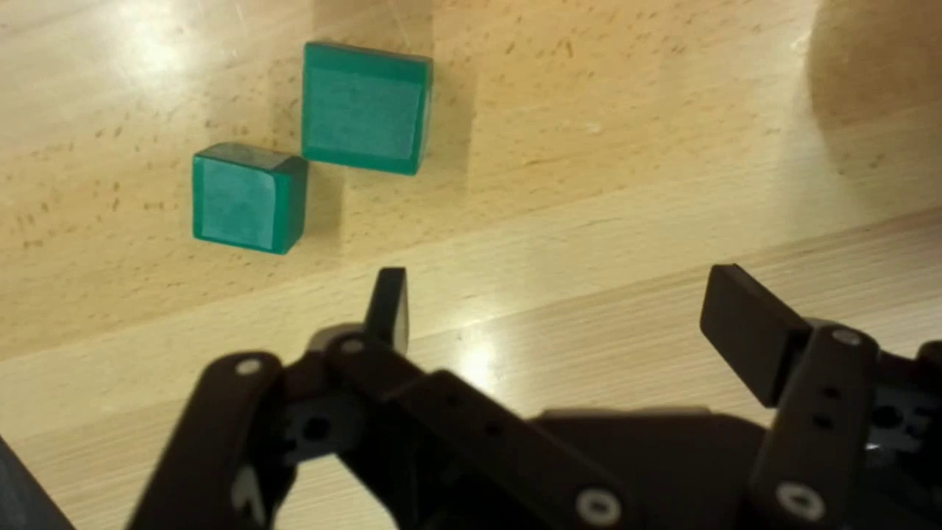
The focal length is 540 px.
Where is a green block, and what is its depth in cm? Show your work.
Position in the image: (368, 87)
Edges: (303, 99), (427, 118)
Span in pixels = sqrt((427 - 303)^2 + (118 - 99)^2) = 125 px
True span ≈ 4.1 cm
Depth = focal length * true span / span in pixels = 540 * 4.1 / 125 = 17.7 cm
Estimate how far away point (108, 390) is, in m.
0.257
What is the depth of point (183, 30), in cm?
19.3
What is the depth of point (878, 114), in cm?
20.3
